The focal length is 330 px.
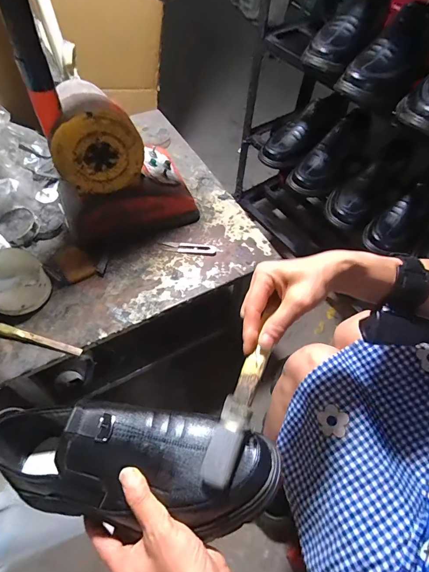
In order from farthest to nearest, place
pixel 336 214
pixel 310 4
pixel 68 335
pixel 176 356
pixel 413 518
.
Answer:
1. pixel 310 4
2. pixel 176 356
3. pixel 336 214
4. pixel 68 335
5. pixel 413 518

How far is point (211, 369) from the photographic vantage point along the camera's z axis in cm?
79.6

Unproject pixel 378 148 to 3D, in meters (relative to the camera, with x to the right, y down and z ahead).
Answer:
(0.404, -0.335, 0.798)

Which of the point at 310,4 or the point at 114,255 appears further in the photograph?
the point at 310,4

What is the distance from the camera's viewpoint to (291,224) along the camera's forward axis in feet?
3.680

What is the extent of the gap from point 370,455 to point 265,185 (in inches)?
36.68

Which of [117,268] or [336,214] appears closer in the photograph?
[117,268]

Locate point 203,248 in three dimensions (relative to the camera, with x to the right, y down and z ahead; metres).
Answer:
(-0.019, -0.071, 0.630)

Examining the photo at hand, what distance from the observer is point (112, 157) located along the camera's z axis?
0.517 meters

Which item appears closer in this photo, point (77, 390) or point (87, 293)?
point (87, 293)

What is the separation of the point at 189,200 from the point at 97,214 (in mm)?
167

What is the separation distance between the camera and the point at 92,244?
0.614m

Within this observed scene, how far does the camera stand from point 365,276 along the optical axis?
1.076 feet

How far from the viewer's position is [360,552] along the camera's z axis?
1.134 ft

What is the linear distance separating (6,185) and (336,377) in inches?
24.23

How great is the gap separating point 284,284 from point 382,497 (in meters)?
0.280

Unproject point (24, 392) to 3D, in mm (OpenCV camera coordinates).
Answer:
(-324, 184, 572)

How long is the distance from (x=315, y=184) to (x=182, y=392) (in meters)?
0.625

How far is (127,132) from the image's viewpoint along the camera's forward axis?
0.498 metres

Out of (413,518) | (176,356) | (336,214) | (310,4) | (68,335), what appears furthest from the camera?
(310,4)

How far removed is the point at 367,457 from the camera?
38.2 cm

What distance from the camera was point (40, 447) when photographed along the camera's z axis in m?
0.382

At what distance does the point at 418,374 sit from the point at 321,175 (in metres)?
0.509
